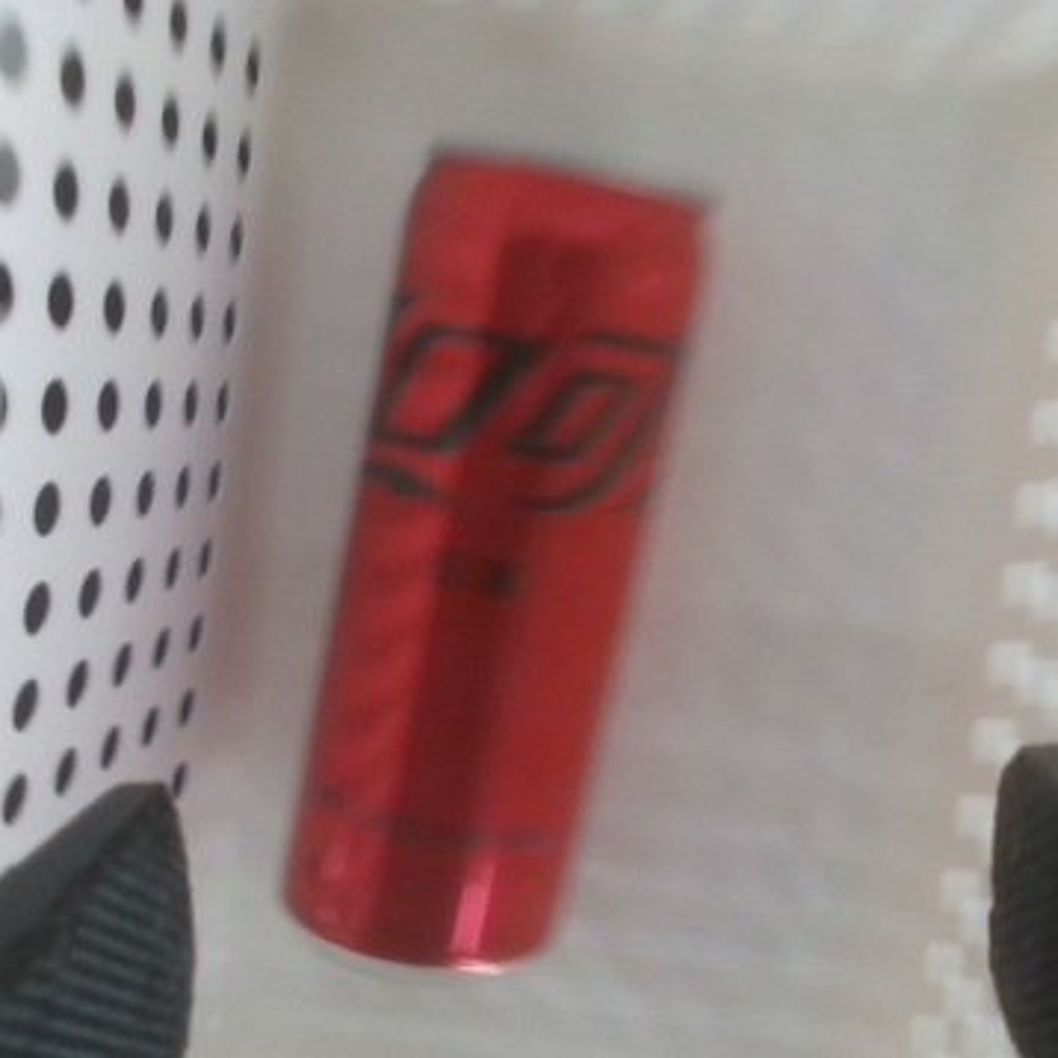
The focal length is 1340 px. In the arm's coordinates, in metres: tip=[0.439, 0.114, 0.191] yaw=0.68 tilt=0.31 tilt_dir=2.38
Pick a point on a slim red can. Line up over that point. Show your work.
Slim red can: at (500, 557)
Spot straight below the gripper: (617, 636)
Gap right in the image ≈ -0.018 m
Gap up in the image ≈ 0.021 m
Image right, in the arm's axes = (cos(yaw), sin(yaw)) = (cos(0.68), sin(0.68)) = (0.778, 0.629)
Image up, in the arm's axes = (-sin(yaw), cos(yaw)) = (-0.629, 0.778)
Move = gap right × image right + gap up × image up = -0.018 × (0.778, 0.629) + 0.021 × (-0.629, 0.778) = (-0.027, 0.005) m
New position = tip + move = (0.439, 0.114) + (-0.027, 0.005) = (0.412, 0.119) m
Distance to move = √((-0.027)² + 0.005²) = 0.027 m
Already lined up (within 0.02 m)? 0.027 ≥ 0.02, so no
